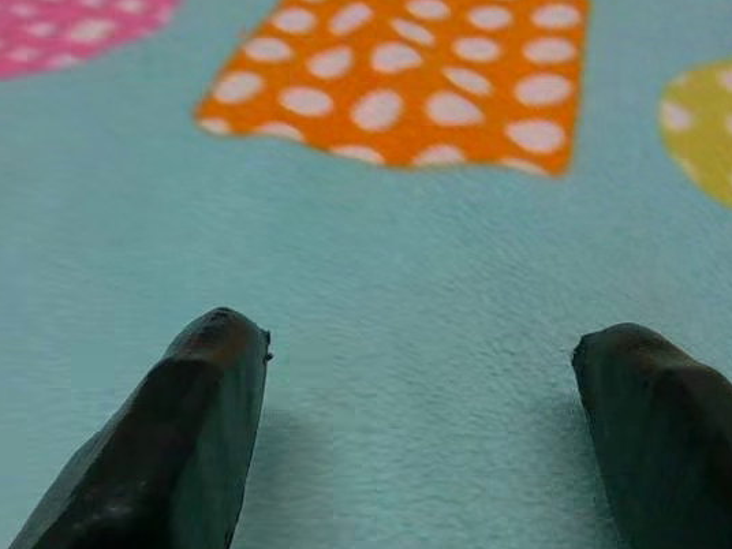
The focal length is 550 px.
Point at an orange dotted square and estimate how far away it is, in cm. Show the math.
Location: (404, 78)
Edges: (224, 65), (580, 86)
Span in the image = √((580 − 224)² + (86 − 65)²) = 357 px
Actual span ≈ 13.6 cm
Depth = focal length × actual span / span in the image = 550 × 13.6 / 357 = 21.0 cm
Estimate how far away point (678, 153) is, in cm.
17.4
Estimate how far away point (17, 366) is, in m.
0.135
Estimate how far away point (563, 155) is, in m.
0.175
